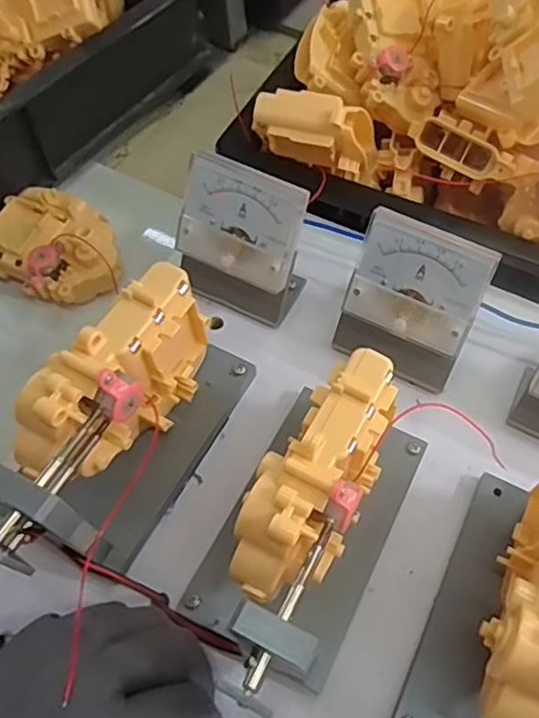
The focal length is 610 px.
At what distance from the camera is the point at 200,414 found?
31.0 centimetres

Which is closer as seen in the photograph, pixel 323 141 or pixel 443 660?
pixel 443 660

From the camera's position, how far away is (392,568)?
0.28 metres

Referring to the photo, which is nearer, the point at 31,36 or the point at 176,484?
the point at 176,484

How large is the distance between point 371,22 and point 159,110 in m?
0.23

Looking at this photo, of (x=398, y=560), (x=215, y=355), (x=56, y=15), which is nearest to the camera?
(x=398, y=560)

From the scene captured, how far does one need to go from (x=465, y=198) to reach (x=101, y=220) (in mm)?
260

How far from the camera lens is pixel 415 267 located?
0.29 meters

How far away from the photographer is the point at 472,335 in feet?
1.09

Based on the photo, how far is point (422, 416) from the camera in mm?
316

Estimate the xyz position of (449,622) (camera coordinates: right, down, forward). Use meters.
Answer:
(0.079, 0.113, 0.261)

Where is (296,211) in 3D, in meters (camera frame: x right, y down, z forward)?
(0.014, -0.073, 0.297)

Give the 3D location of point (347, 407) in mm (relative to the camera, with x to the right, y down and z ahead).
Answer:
(31, 18, 235)

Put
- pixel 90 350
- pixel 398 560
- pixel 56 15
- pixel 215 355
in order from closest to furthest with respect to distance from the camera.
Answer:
pixel 90 350
pixel 398 560
pixel 215 355
pixel 56 15

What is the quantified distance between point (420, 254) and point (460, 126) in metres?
0.14

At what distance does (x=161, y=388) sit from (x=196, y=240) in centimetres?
8.5

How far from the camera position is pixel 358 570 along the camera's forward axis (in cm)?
27.8

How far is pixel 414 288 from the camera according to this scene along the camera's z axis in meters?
0.29

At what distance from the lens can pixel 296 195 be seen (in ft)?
0.96

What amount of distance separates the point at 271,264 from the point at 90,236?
0.17 metres

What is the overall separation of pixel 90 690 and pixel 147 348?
124 mm

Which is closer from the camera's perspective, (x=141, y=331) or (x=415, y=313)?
(x=141, y=331)

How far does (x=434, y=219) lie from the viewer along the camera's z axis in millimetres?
402
